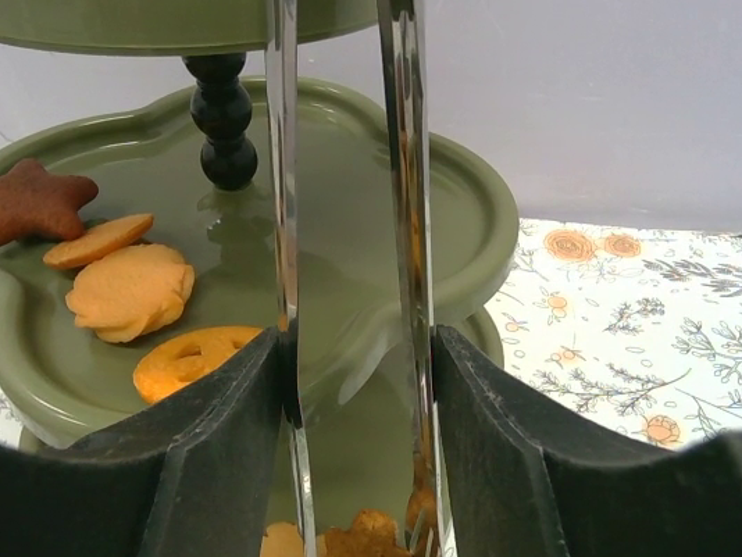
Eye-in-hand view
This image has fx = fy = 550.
Q: Turning the camera which way, right or left, would succeed in moving the star-shaped orange biscuit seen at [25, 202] toward the centre of the frame?
A: left
Q: If a hand at the photo's centre retreats from the star-shaped orange biscuit, does it go left or right?
A: right
